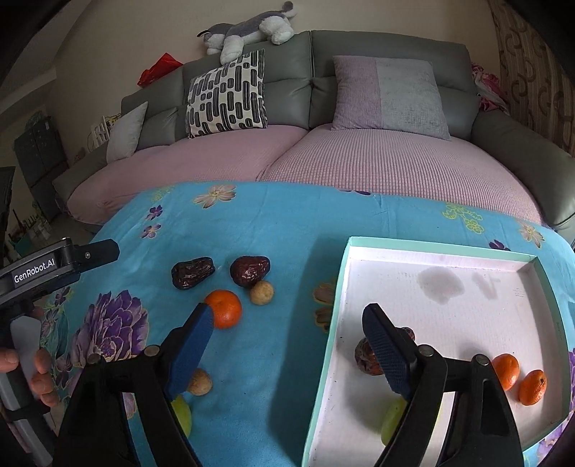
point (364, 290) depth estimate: 204mm
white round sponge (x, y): not in this picture
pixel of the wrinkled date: (365, 356)
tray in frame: 1
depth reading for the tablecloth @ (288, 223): 299mm
